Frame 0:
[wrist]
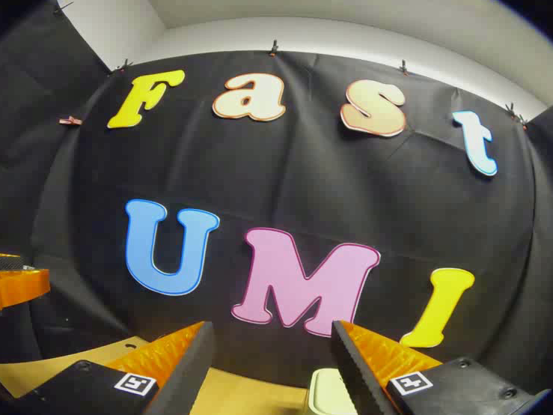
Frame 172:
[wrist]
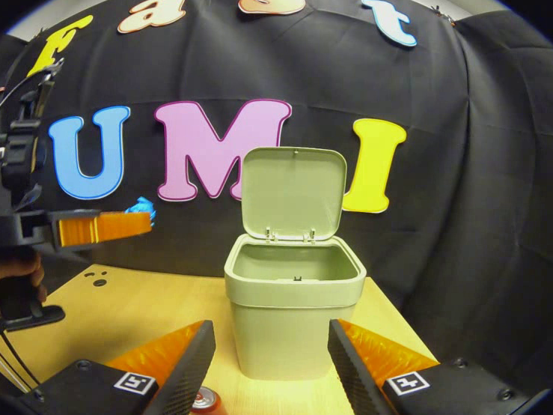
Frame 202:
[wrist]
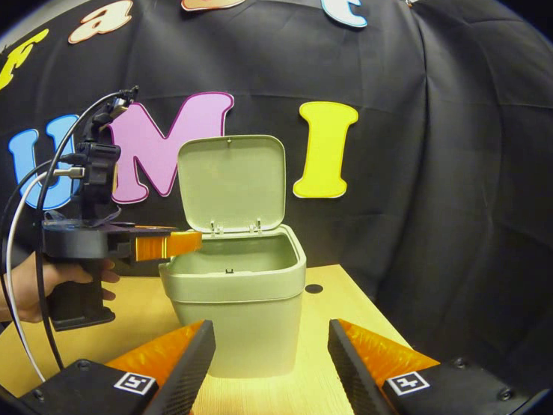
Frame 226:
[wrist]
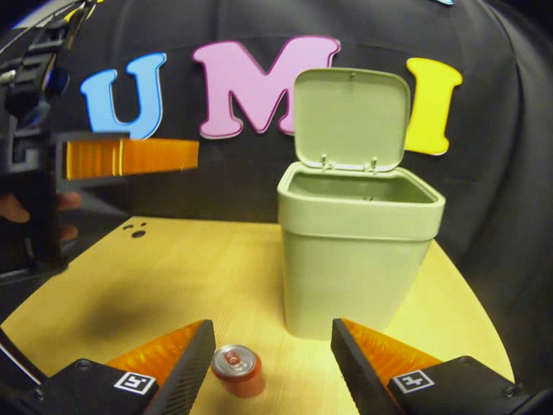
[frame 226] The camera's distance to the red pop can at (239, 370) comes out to 0.20 m.
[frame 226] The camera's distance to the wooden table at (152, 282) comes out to 0.51 m.
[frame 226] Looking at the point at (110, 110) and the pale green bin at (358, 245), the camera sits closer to the pale green bin at (358, 245).
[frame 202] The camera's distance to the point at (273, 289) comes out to 0.28 m.
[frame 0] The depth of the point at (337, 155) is 0.62 m.
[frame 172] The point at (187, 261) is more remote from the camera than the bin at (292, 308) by 0.46 m.
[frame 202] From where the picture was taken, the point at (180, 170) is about 0.41 m away.
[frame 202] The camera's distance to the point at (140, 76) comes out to 0.46 m.
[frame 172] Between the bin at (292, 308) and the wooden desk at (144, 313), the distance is 0.51 m.
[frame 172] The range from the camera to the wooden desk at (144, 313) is 0.55 m.
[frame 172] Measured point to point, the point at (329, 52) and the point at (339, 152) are 0.33 m apart.
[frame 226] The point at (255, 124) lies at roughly 0.57 m from the camera.
